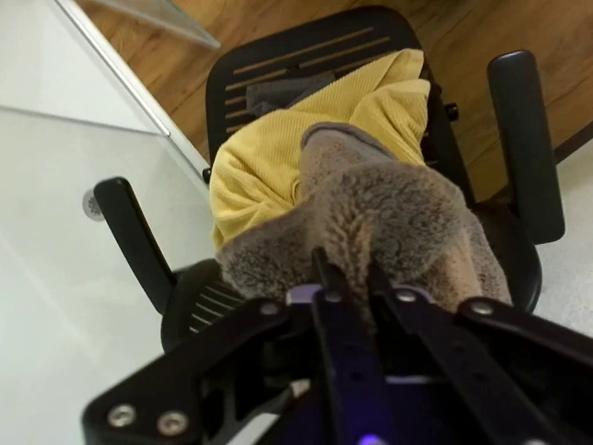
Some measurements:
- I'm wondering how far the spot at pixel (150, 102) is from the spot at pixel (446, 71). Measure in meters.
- approx. 0.87 m
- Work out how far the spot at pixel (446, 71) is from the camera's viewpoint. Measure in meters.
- approx. 1.29 m
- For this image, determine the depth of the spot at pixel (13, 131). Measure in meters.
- approx. 0.82 m
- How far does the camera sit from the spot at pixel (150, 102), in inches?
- approx. 54 in
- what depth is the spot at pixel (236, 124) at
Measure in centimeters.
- approx. 88 cm
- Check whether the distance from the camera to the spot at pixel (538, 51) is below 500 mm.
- no
